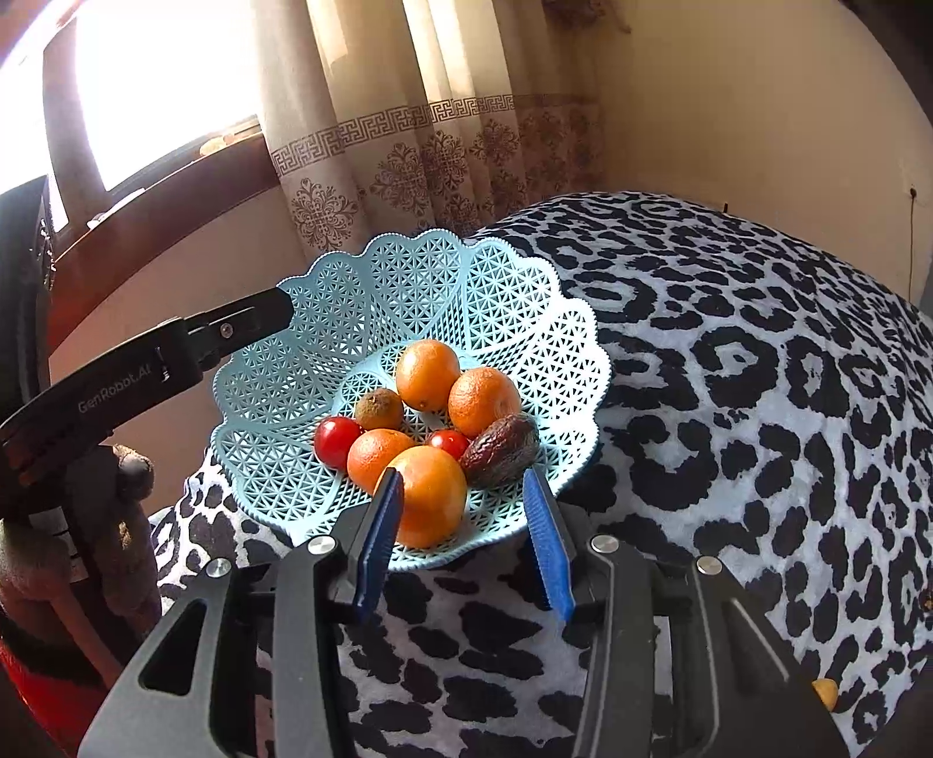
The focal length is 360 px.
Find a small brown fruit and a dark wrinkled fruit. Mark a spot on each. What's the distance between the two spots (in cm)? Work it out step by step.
Small brown fruit: pixel (379, 410), depth: about 19.2 cm
Dark wrinkled fruit: pixel (500, 451), depth: about 14.8 cm
Difference in the image plane: about 6.3 cm
Depth difference = 19.2 - 14.8 = 4.4 cm
Straight-line distance = sqrt(difference in the image plane^2 + depth difference^2) = sqrt(6.3^2 + 4.4^2) = 7.7 cm
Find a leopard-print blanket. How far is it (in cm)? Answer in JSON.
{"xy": [758, 408], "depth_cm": 16.9}
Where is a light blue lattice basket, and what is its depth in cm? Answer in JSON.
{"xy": [280, 402], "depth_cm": 20.8}
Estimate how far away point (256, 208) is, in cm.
50.3
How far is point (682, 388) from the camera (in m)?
0.194
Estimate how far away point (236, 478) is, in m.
0.142
